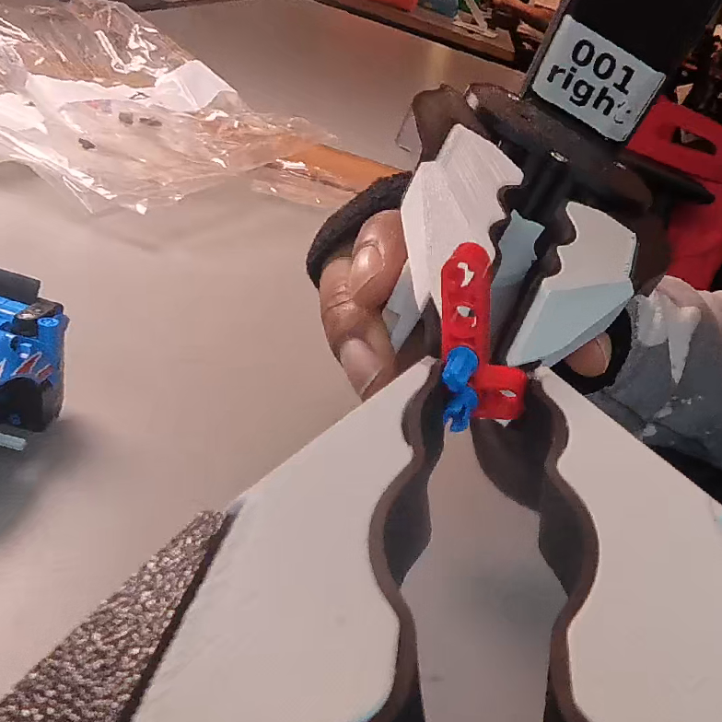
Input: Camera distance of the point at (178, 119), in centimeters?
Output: 63.1 cm
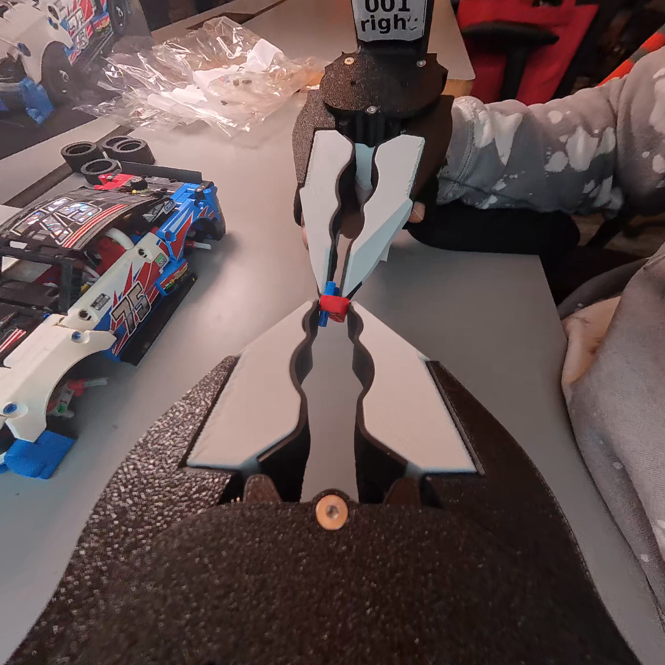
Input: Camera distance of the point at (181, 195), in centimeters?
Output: 26.0 cm
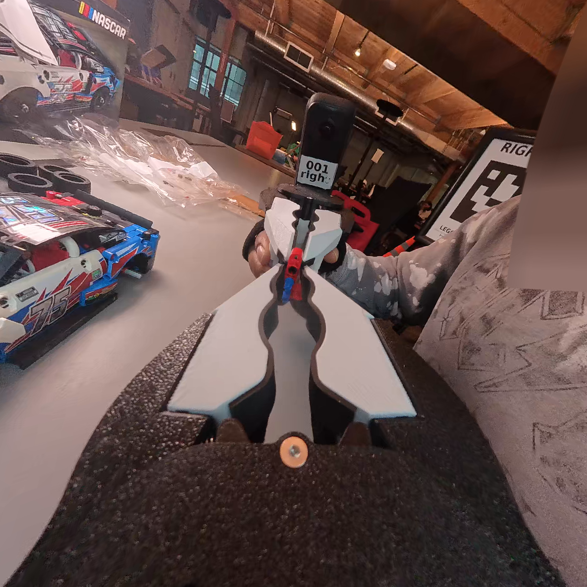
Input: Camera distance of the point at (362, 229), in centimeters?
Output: 115.7 cm
